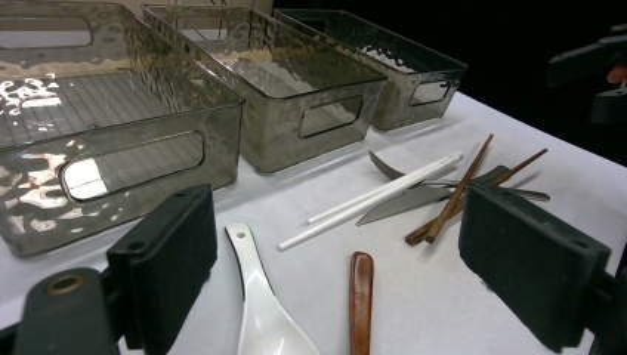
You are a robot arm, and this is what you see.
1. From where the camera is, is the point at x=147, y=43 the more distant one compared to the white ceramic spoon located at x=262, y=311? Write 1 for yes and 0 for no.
1
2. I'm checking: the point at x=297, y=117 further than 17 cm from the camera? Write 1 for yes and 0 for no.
1
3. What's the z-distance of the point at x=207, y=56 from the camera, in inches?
11.4 in
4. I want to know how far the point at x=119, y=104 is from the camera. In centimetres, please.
33.2 cm
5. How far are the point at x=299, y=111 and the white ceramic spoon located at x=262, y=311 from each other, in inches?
6.2 in
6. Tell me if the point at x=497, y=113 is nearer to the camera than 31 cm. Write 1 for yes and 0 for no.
0
